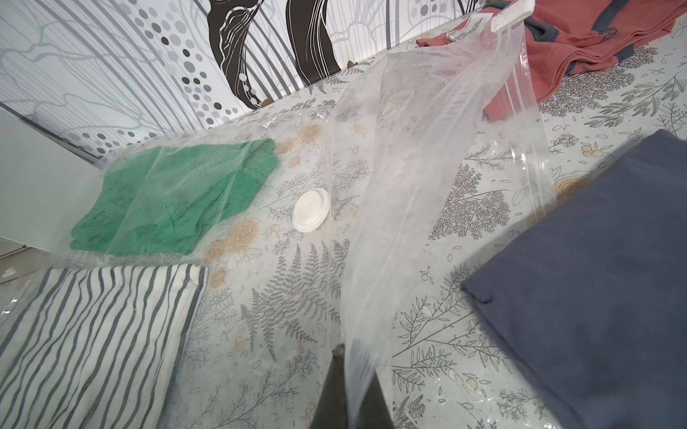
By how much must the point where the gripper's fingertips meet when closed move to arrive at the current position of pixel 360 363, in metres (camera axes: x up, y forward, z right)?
(0.005, -0.015, 0.004)

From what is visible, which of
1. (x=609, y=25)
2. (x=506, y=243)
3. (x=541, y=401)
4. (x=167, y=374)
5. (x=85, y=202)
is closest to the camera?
(x=541, y=401)

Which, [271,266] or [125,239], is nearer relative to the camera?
[271,266]

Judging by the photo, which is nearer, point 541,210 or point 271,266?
point 541,210

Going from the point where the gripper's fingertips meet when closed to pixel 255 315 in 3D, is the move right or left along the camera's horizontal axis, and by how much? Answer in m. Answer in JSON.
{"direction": "left", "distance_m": 0.098}

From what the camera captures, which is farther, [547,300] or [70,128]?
[70,128]

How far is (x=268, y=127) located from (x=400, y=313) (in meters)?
0.34

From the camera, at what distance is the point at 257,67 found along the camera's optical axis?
425mm

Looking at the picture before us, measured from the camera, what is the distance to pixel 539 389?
0.17 metres

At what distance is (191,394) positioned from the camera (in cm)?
23.6

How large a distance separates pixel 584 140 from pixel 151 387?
50.8cm

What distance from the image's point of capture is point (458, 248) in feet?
0.77

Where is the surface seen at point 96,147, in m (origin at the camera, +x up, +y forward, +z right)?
(0.122, 0.459, -0.477)

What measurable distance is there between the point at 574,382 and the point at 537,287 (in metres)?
0.06

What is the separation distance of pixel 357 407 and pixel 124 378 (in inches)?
13.21

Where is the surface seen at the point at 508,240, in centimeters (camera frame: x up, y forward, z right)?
(-2.2, 22.6, 15.0)

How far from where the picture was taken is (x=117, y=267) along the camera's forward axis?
343 mm

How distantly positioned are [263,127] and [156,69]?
18.8 centimetres

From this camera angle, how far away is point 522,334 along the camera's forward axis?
0.595 feet

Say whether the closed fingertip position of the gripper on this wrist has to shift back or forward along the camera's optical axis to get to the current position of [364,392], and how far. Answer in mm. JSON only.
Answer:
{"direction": "back", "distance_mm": 27}

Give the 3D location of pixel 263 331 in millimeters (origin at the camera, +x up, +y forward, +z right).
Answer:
(-111, 247, -86)

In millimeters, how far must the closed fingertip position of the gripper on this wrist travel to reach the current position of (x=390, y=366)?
134

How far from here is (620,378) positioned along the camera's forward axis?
15.3 cm

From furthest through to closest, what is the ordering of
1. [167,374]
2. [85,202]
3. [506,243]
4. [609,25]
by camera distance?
[85,202] > [609,25] > [167,374] > [506,243]

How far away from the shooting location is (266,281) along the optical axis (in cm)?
27.2

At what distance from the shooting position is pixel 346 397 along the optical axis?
68mm

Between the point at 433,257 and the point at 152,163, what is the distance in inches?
17.59
